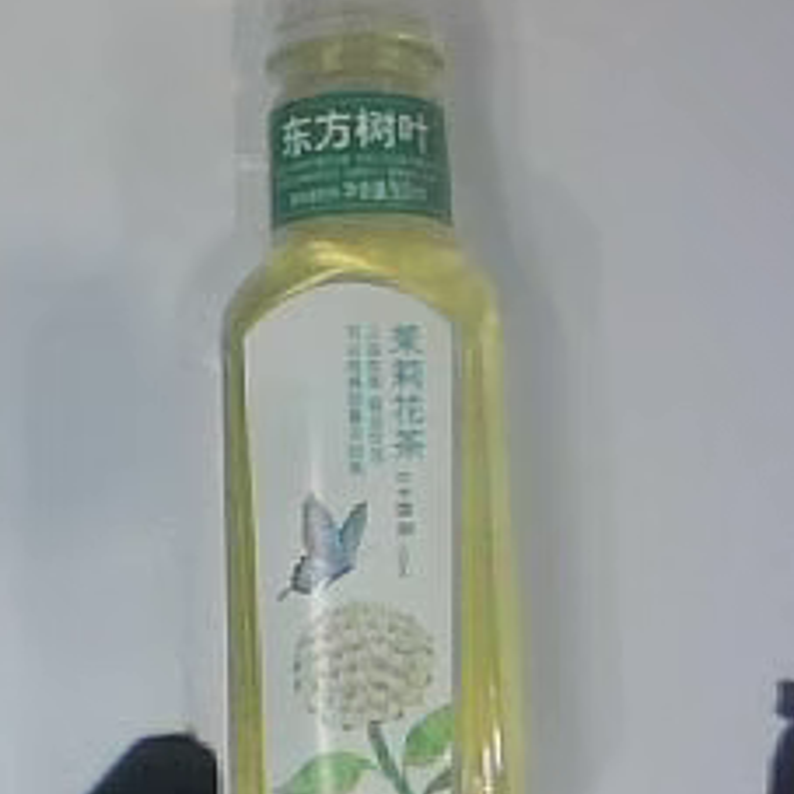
How wide is the green label, for grasping purposes? (Unit: cm) 3.7 centimeters
